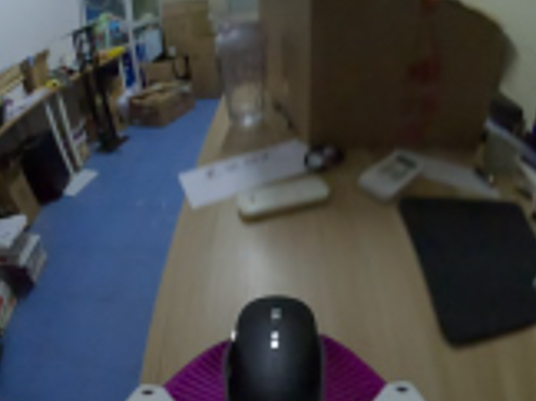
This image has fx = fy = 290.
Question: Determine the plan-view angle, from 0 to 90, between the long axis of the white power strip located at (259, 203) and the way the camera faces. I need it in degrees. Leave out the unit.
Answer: 71

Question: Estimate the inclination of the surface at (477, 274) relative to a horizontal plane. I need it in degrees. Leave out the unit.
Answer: 1

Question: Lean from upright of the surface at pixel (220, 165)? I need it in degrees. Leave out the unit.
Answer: 90

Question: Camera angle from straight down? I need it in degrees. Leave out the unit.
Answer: 52

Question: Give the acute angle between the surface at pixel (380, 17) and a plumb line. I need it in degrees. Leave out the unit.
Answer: 0

